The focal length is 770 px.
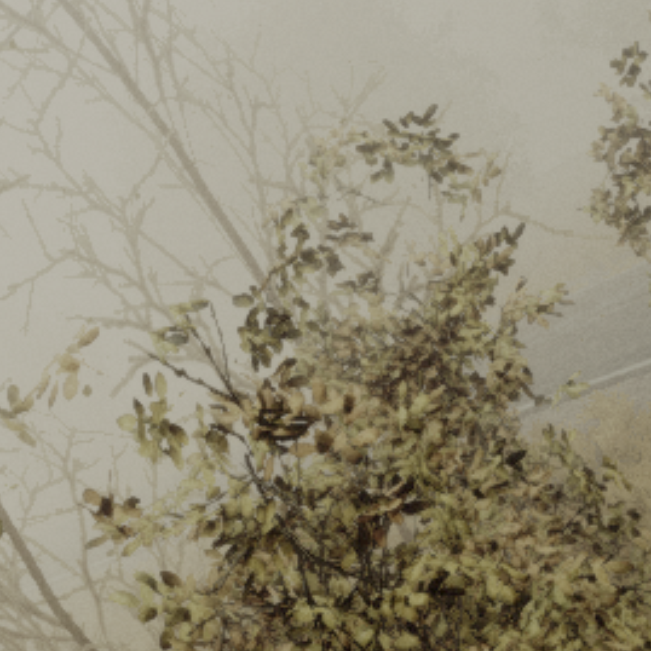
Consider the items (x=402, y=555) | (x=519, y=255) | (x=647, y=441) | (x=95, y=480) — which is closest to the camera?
(x=402, y=555)

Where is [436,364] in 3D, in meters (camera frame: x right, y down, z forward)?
(0.74, 0.26, 5.23)

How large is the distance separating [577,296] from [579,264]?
435cm

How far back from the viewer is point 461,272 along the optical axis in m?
4.97

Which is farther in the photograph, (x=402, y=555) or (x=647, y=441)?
(x=647, y=441)

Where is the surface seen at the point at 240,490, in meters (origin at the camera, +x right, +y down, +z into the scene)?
(-0.43, 0.83, 3.88)

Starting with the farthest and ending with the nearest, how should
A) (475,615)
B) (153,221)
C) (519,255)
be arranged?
(153,221), (519,255), (475,615)

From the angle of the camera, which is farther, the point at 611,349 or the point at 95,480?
the point at 95,480

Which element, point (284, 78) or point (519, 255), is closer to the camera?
point (519, 255)

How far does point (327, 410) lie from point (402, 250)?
32554 mm

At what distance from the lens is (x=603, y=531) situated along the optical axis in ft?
19.8

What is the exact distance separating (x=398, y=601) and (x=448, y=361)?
2.22 m

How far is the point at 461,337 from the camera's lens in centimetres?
513
